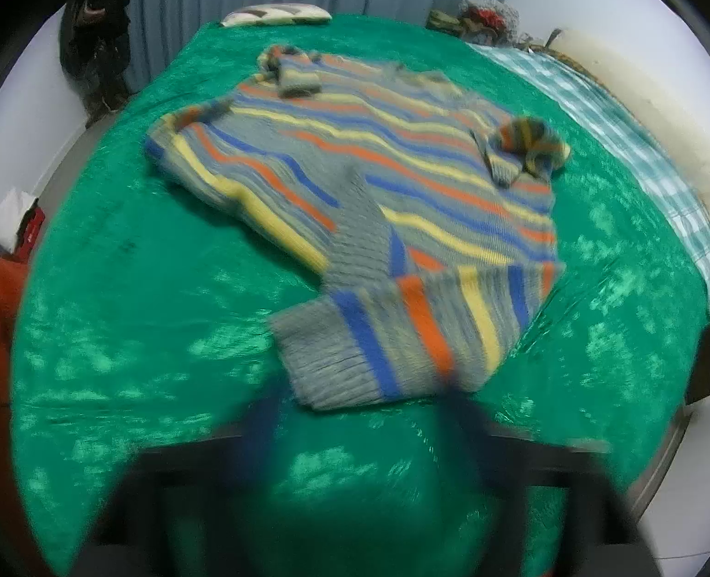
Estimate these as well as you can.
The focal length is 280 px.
<question>Roughly how much farther back than the surface at (510, 246) is the surface at (440, 131)?
A: 3.9 cm
B: 2.7 cm
C: 5.8 cm
D: 8.5 cm</question>
<answer>D</answer>
<question>What's the distance between the surface at (248, 351) and the surface at (129, 372)?
A: 15.5 cm
B: 10.9 cm
C: 7.7 cm</question>
<answer>C</answer>
<question>Which object, the surface at (447, 207) or the surface at (248, 351), has more distance to the camera?
A: the surface at (248, 351)
B: the surface at (447, 207)</question>
<answer>B</answer>
